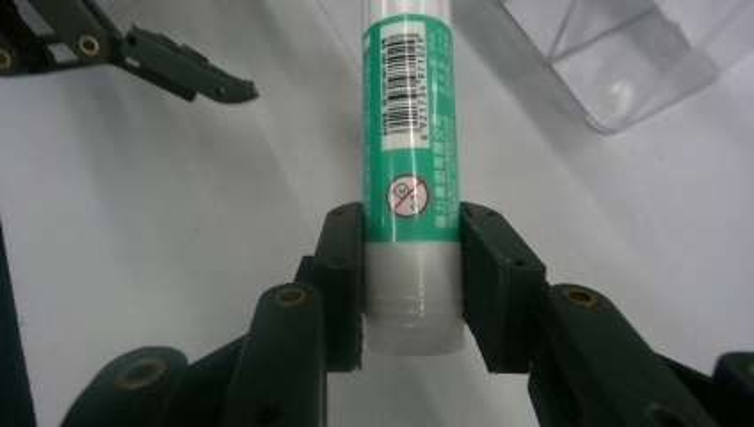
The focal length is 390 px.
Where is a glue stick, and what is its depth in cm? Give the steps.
Position in the image: (411, 249)
Edges: (366, 178), (456, 177)
Size in pixels = sqrt((456 - 366)**2 + (178 - 177)**2) = 90 px
Real size ~ 2.2 cm
Depth = focal length * real size / size in pixels = 390 * 2.2 / 90 = 9.5 cm
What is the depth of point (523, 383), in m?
0.146
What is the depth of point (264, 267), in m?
0.172
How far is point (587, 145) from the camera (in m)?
0.165
